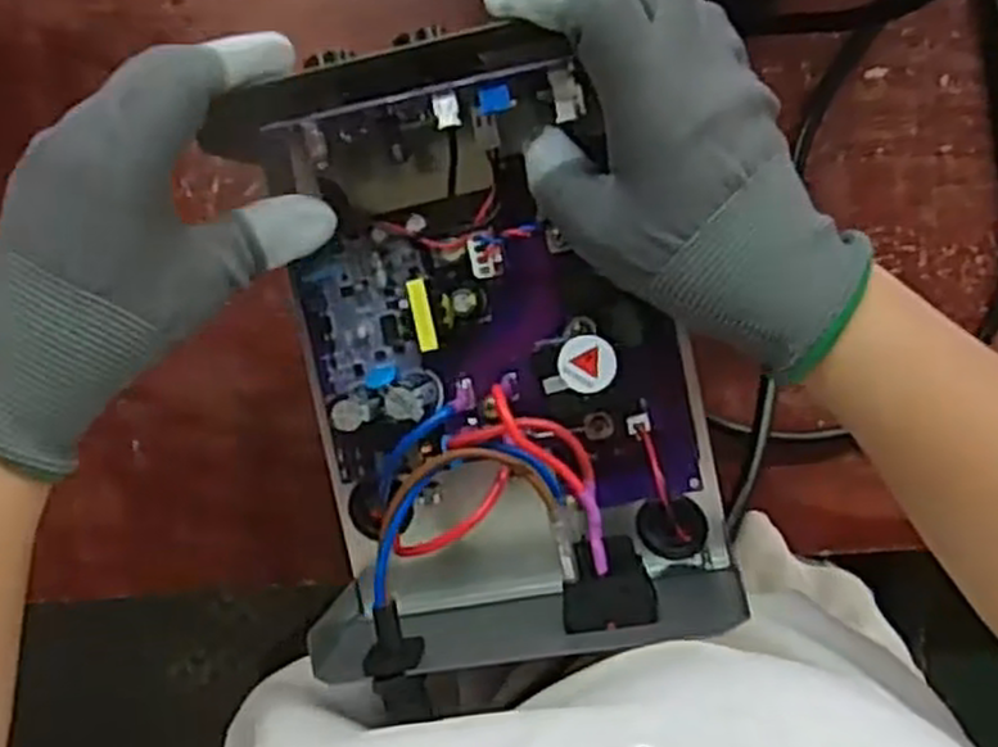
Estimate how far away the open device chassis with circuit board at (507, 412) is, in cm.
35.6
